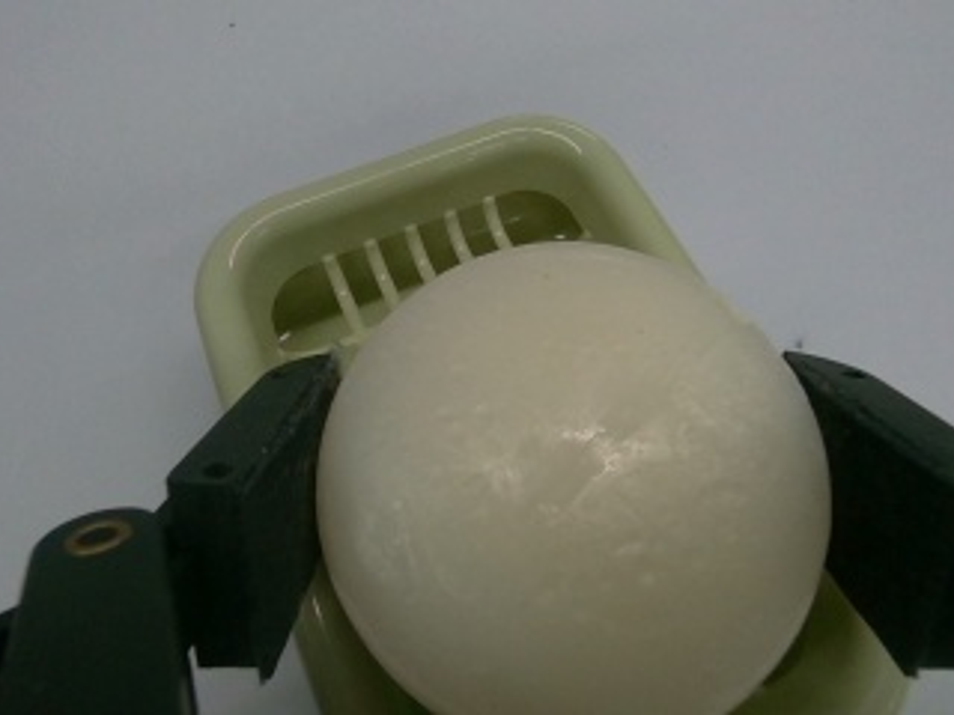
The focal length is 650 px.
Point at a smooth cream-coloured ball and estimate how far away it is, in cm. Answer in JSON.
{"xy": [573, 513], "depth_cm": 6.7}
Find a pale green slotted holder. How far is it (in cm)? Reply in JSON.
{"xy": [341, 245], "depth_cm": 12.8}
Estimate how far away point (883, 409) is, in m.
0.08
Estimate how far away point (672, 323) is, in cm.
7.7
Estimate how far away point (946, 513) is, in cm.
6.6
